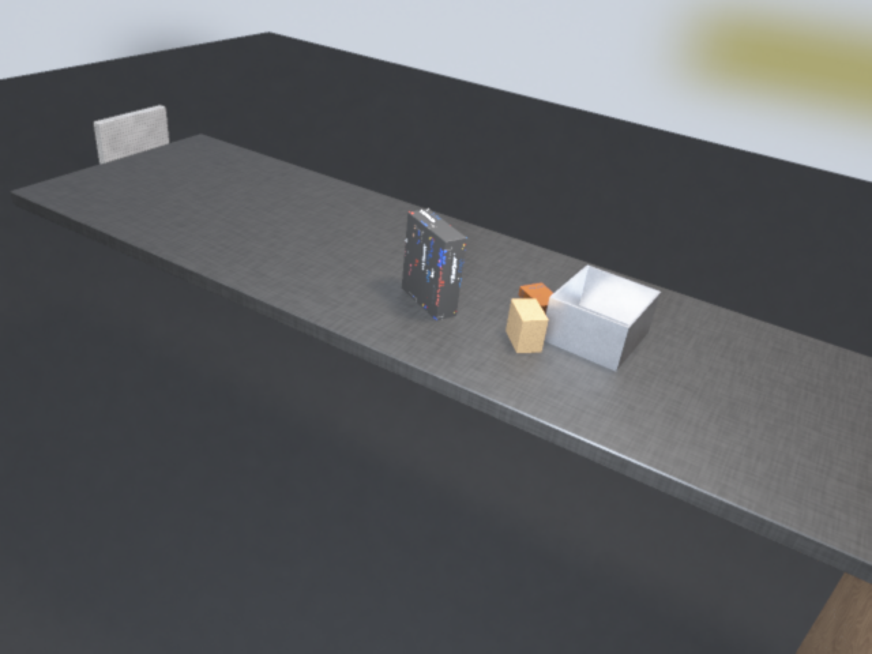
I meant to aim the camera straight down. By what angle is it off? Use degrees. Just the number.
57
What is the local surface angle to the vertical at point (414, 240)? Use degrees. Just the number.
0
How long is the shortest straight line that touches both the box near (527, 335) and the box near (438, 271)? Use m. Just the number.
0.086
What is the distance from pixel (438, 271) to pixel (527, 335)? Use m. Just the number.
0.173
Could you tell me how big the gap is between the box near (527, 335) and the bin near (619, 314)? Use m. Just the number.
0.011
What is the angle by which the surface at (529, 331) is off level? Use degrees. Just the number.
90
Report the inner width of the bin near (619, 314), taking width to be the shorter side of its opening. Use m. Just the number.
0.123
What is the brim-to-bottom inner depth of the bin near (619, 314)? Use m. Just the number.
0.076
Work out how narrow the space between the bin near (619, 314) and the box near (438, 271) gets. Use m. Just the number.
0.144
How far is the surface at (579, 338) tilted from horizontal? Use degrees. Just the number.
90
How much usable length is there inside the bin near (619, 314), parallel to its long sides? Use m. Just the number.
0.138
